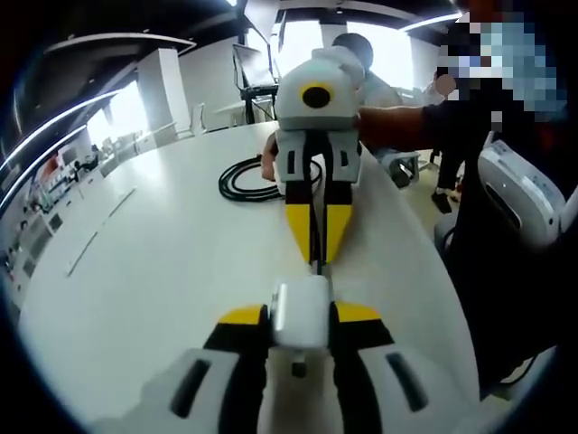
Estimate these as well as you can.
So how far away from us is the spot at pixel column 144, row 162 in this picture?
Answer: 22.6 inches
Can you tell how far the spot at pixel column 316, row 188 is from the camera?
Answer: 10.3 inches
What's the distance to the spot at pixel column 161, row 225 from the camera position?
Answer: 9.3 inches
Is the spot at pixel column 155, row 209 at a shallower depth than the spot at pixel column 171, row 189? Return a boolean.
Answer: true
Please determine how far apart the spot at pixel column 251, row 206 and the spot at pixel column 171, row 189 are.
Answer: 8.4 inches
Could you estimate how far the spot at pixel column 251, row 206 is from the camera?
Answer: 9.6 inches
